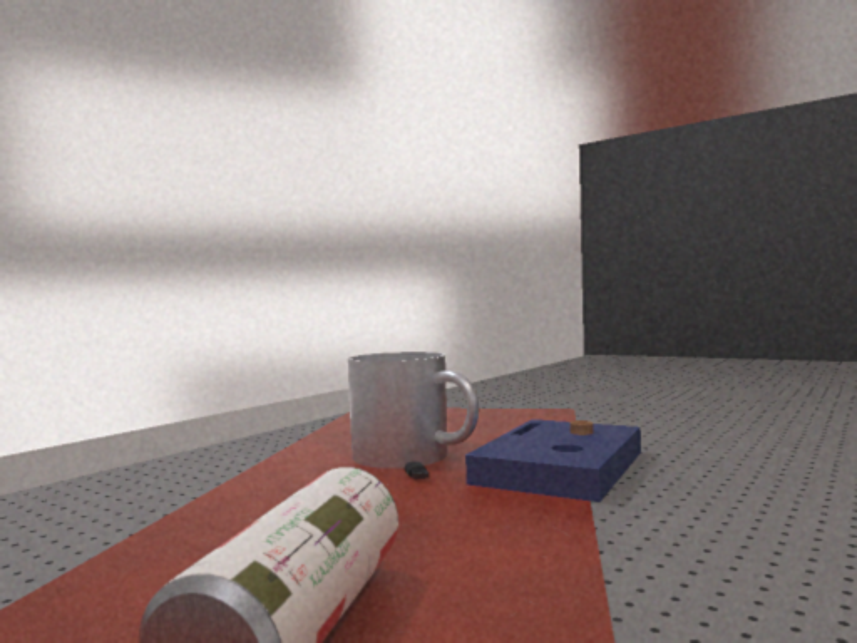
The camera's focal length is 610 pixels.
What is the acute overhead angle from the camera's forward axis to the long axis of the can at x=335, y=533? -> 14°
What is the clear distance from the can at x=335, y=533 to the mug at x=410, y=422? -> 18 centimeters
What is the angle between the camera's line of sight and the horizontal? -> 2°
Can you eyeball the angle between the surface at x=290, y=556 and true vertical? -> 54°
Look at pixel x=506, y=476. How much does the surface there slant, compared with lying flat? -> 90°
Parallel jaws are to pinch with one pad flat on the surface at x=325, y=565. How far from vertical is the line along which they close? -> 61°
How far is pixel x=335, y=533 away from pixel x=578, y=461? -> 23 centimeters
